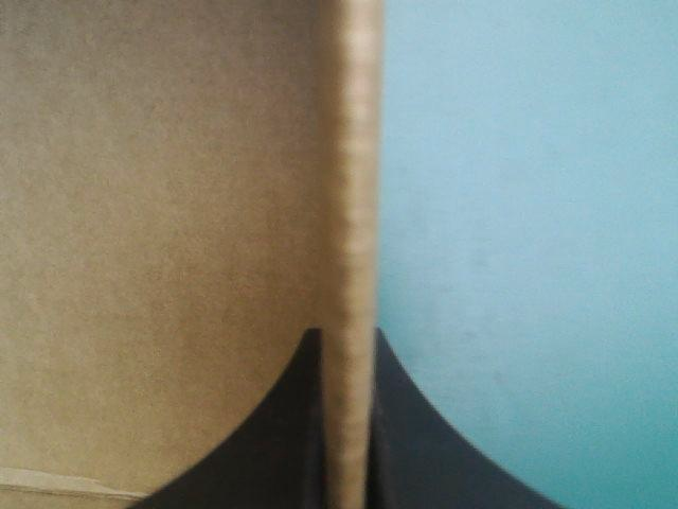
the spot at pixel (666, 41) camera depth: 29.2 cm.
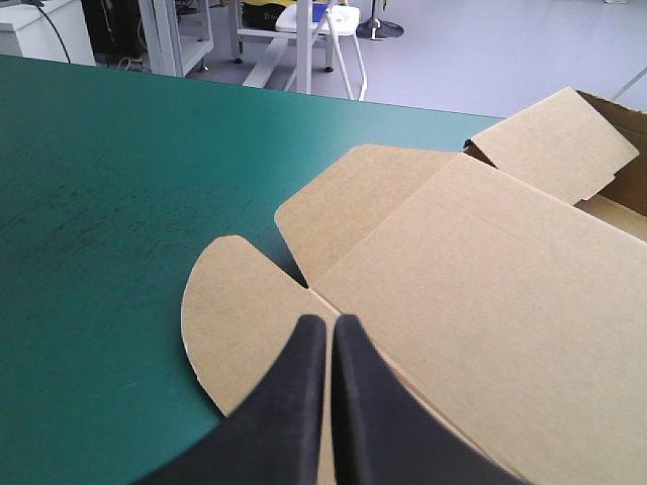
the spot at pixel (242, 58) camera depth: 275.4 cm.
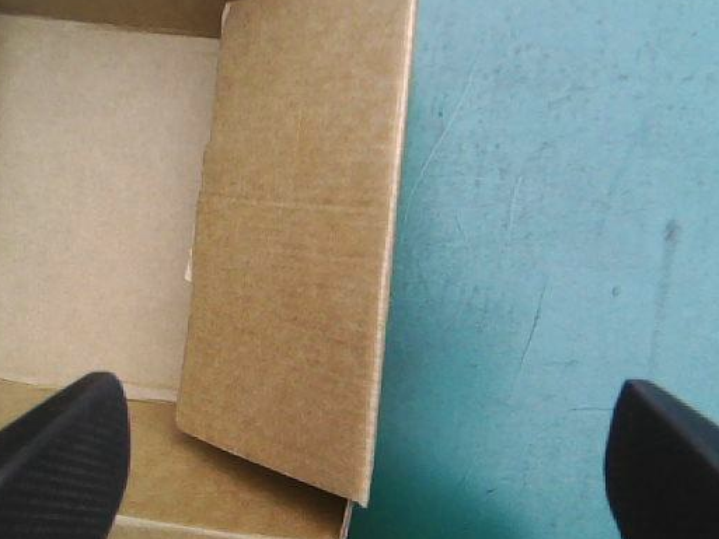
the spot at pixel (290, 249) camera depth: 22.9 cm.
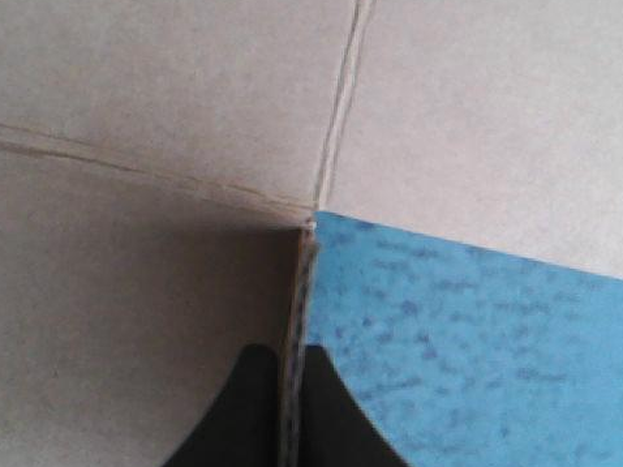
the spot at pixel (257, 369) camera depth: 10.6 cm.
